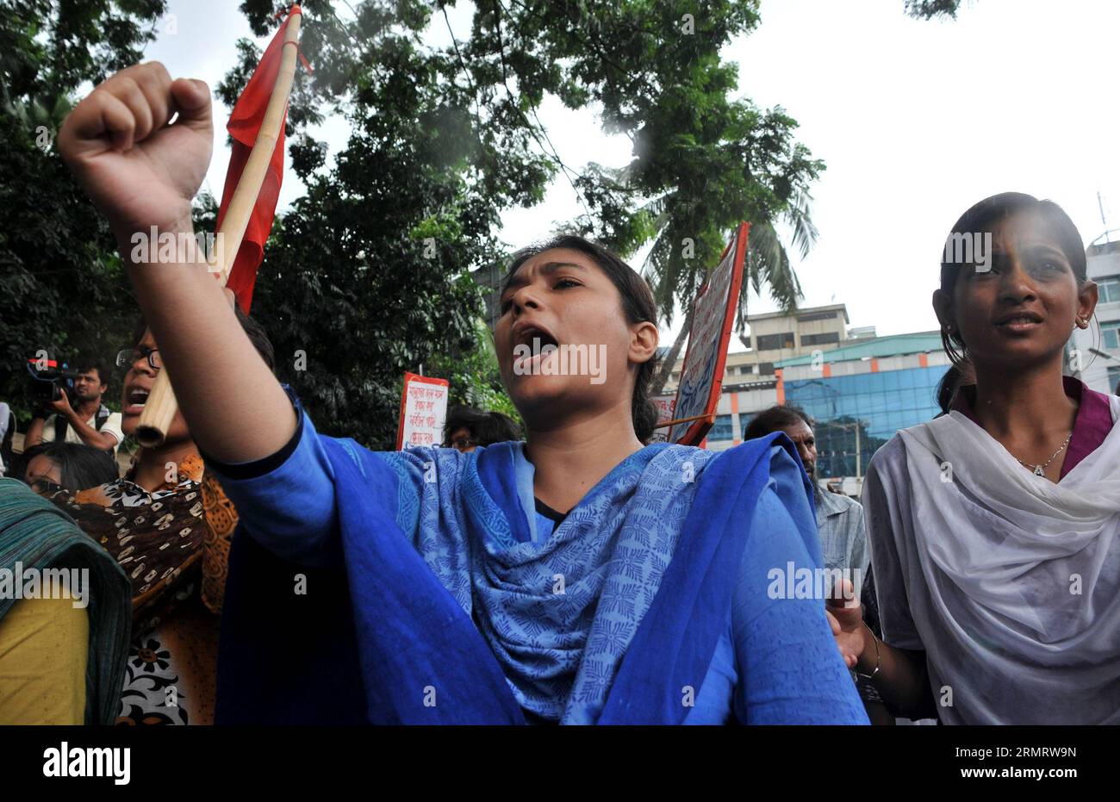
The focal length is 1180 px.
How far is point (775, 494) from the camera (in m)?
1.403
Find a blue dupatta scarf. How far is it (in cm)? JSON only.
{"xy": [510, 593], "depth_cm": 136.1}
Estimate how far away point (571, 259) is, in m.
1.631
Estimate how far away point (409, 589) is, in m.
1.284
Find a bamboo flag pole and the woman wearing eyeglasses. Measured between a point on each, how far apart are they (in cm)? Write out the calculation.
Bamboo flag pole: at (230, 226), depth: about 172.2 cm
Woman wearing eyeglasses: at (166, 552), depth: about 179.4 cm
Gap in the image plane: about 50.1 cm
Depth gap = 179.4 - 172.2 = 7.2 cm
Straight-line distance = sqrt(gap in the image plane^2 + depth gap^2) = sqrt(50.1^2 + 7.2^2) = 50.6 cm
